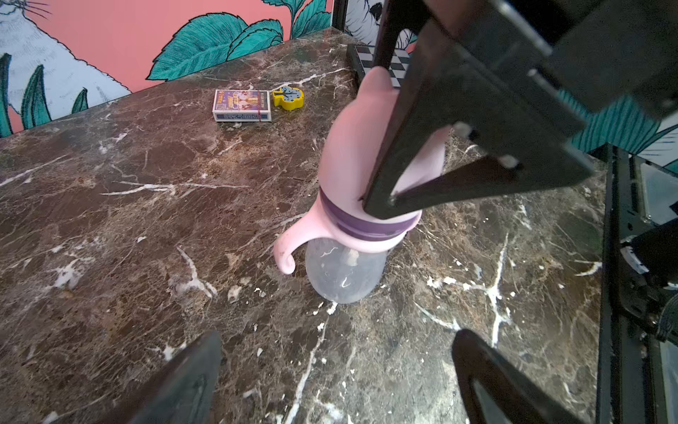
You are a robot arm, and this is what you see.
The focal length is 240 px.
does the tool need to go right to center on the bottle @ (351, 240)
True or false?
True.
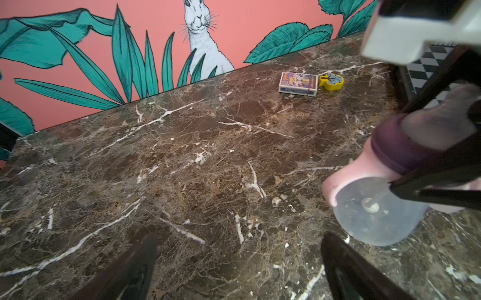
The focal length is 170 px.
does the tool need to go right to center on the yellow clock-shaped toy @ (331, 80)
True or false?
True.
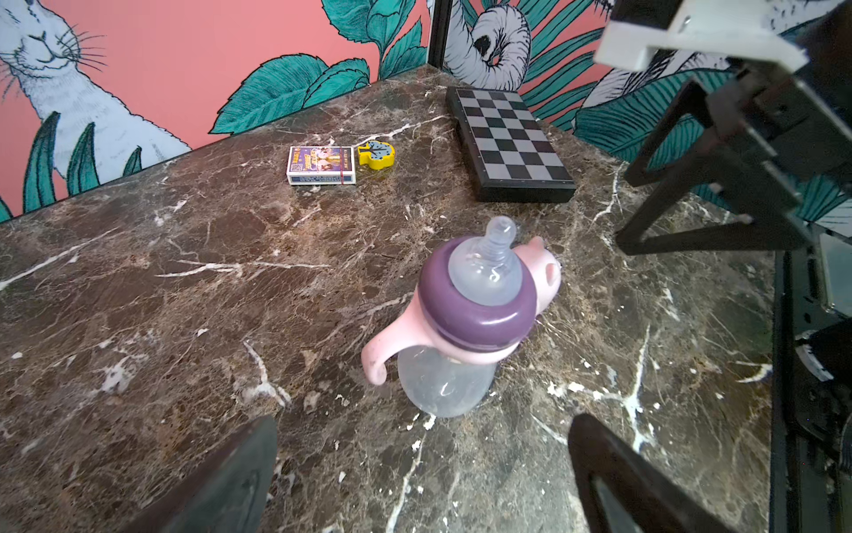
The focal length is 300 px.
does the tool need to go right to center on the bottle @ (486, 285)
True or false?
True.
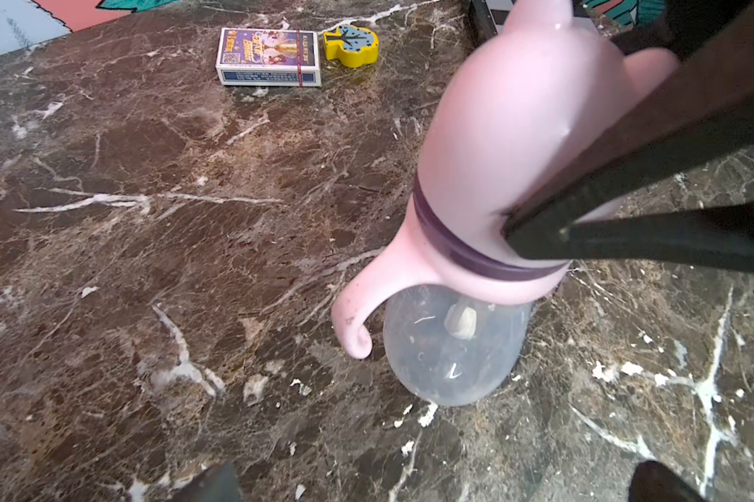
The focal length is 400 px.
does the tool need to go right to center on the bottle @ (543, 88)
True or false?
True.
